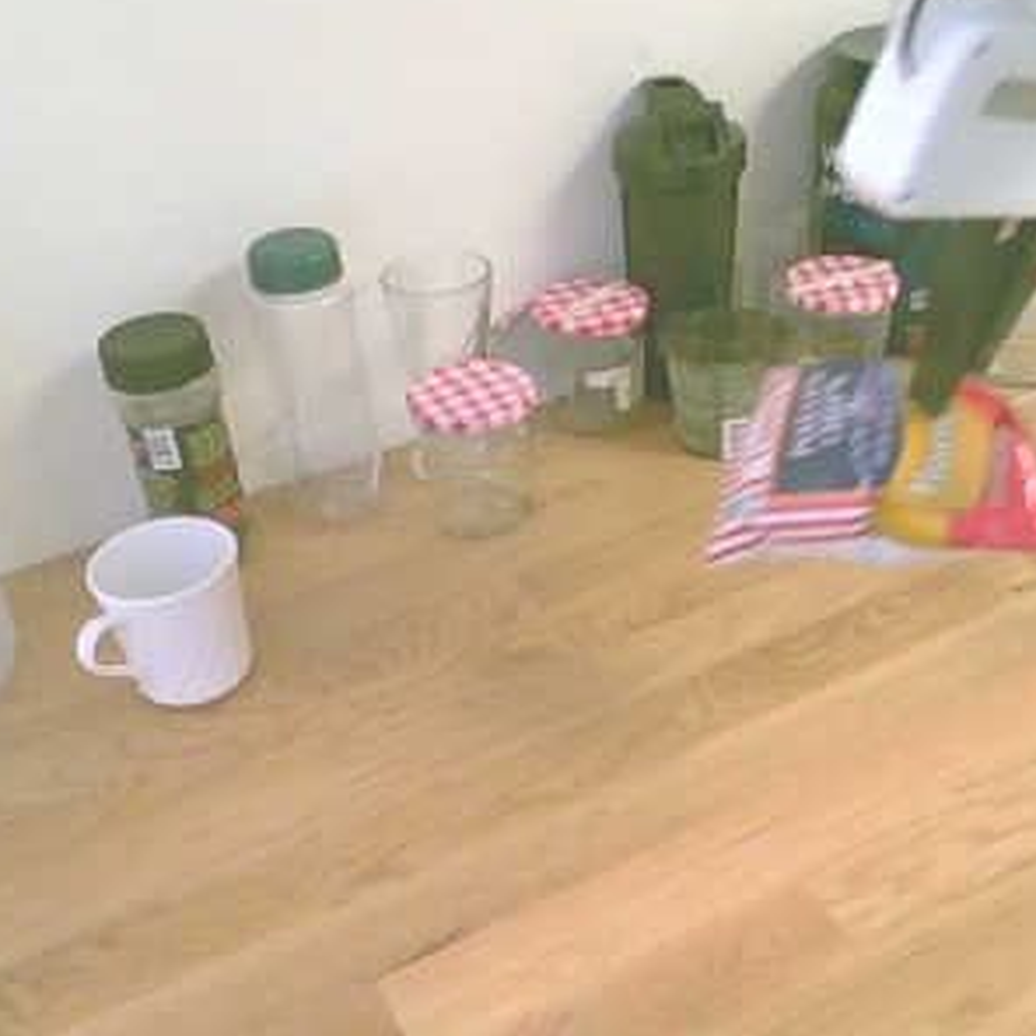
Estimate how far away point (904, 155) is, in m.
0.501
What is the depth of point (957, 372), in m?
0.608
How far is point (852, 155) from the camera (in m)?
0.520
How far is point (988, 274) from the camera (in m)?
0.578
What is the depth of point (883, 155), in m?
0.508
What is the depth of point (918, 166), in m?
0.503
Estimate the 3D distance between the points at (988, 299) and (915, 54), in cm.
13.1
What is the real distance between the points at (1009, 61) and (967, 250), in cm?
9.5
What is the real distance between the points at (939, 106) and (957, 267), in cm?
10.7
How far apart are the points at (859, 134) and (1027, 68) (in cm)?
6.4
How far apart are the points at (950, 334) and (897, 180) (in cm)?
11.4
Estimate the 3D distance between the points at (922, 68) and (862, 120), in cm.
3.0
